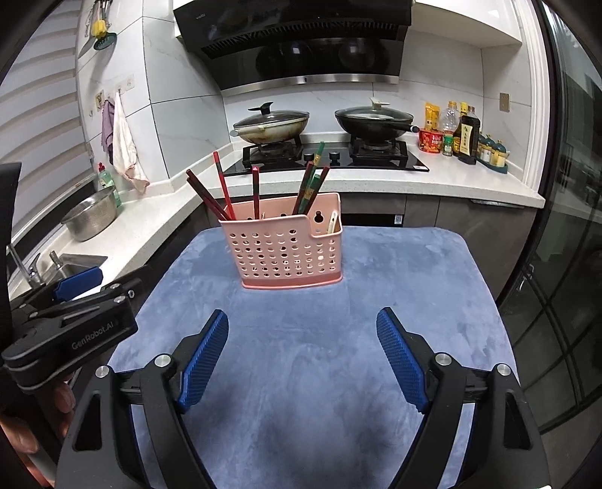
Query: Is the pink perforated holder located at x=281, y=250 small enough across to fit a 30 cm opening?
Result: Yes.
Query: Which one's nearer, the blue cloth located at x=304, y=404 or the red chopstick located at x=216, y=157?
Result: The blue cloth.
Query: Next, the distance between the blue cloth located at x=304, y=404 and the pink perforated holder located at x=281, y=250.
Result: About 22.9 cm.
